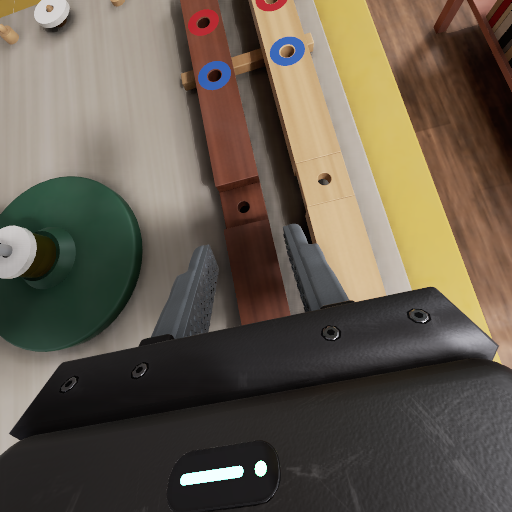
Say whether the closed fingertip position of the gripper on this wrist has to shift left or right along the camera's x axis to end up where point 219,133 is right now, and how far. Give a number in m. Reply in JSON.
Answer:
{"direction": "left", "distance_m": 0.023}

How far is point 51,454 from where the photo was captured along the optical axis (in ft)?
0.159

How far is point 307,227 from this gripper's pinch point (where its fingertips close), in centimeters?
5.6

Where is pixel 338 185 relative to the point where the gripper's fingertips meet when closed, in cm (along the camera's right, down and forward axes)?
(6.0, -4.2, 0.6)

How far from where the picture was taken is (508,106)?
102.6cm

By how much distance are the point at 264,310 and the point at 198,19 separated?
0.246m

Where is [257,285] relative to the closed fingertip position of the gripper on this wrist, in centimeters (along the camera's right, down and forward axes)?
(0.5, 2.4, 0.1)

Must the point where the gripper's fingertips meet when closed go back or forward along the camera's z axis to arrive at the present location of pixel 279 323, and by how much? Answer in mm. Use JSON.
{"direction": "back", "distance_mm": 89}

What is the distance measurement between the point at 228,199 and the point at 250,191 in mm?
18

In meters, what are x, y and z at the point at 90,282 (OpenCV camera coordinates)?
(-0.131, 0.021, 0.186)

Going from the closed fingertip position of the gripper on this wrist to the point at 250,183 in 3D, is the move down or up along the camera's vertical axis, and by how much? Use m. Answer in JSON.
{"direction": "up", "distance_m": 0.049}

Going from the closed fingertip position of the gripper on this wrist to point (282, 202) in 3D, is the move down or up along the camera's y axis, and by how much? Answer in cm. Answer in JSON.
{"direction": "up", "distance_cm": 3.8}

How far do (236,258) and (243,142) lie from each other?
0.284ft

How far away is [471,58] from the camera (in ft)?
3.563

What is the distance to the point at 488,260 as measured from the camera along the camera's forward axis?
933mm

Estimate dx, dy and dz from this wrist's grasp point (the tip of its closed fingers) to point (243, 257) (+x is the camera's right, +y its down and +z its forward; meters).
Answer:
(-0.004, 0.006, 0.006)

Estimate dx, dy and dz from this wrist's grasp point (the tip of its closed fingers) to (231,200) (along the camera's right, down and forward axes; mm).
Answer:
(-14, -37, 24)

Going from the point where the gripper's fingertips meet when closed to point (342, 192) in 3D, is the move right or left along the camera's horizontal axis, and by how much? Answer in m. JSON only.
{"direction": "right", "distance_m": 0.062}

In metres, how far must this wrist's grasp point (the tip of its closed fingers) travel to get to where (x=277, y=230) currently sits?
0.042

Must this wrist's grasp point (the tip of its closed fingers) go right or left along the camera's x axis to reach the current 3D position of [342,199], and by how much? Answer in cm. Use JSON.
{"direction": "right", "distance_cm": 6.2}
